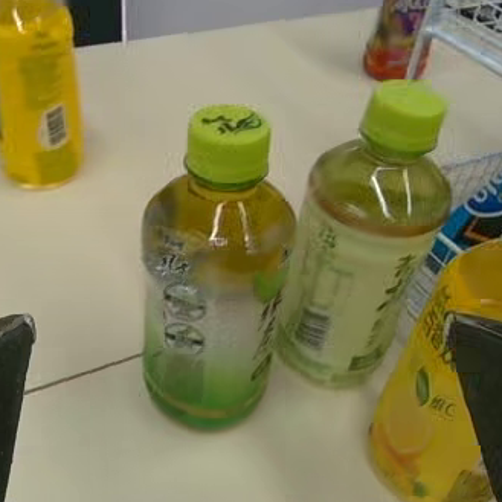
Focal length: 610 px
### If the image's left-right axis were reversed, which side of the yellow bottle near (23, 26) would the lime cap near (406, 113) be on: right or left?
left

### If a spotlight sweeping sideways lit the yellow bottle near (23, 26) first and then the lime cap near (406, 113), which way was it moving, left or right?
right

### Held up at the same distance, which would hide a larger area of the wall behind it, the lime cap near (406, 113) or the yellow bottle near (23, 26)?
the yellow bottle

